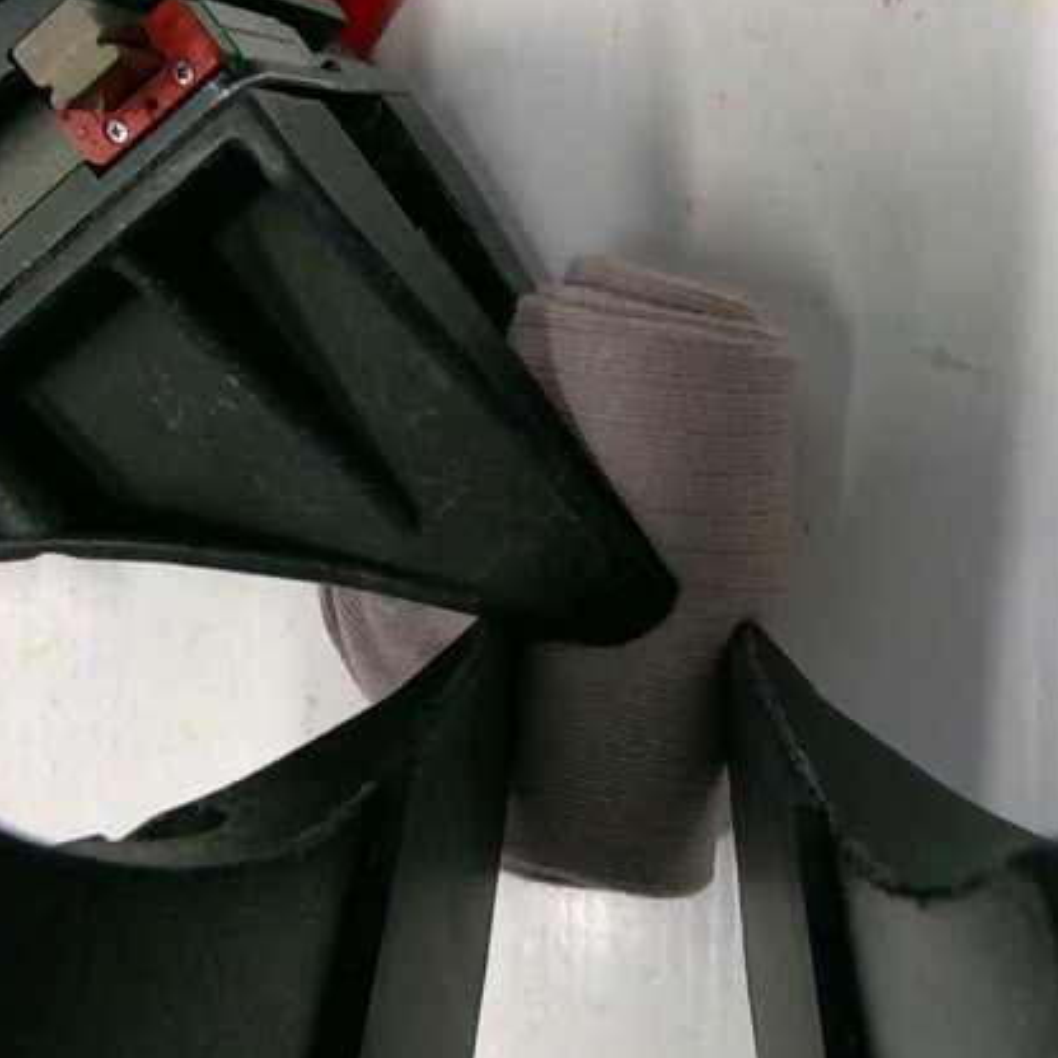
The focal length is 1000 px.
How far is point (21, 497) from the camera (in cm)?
12.4
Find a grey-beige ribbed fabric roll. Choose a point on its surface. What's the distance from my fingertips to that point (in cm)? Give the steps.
Where the fingertips would meet: pixel (623, 641), depth ≈ 14.9 cm
Grey-beige ribbed fabric roll: pixel (662, 370), depth ≈ 12.9 cm
Forward = object depth − fingertip depth = 12.9 − 14.9 = -2.0 cm
Right of the fingertips ≈ 0.6 cm
Down from the fingertips ≈ -3.7 cm
Total distance = √(forward² + right² + down²) = √((-2.0)² + 0.6² + (-3.7)²) = 4.2 cm
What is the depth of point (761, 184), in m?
0.16
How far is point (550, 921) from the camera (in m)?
0.18
